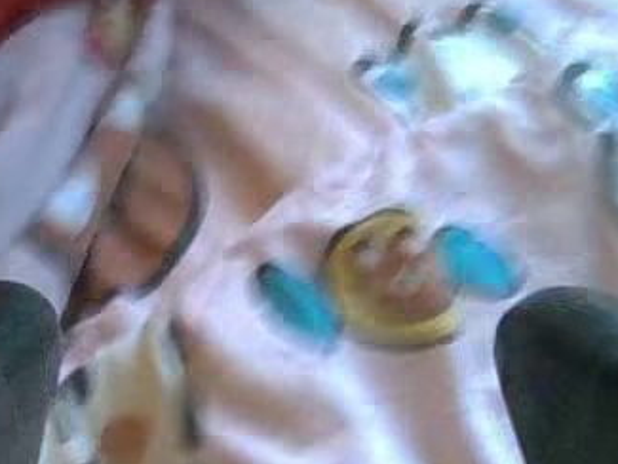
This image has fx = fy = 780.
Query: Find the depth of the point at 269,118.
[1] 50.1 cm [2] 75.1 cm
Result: 1
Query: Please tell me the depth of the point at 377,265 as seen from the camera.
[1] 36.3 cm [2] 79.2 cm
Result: 1
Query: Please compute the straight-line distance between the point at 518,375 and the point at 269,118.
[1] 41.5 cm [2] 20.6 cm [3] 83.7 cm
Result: 1
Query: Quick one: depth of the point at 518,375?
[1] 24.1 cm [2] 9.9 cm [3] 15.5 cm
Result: 2
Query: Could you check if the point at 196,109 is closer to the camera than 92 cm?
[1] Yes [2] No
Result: 1
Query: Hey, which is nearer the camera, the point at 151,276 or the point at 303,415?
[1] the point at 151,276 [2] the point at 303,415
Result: 2
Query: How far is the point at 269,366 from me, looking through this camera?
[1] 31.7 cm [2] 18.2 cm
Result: 1
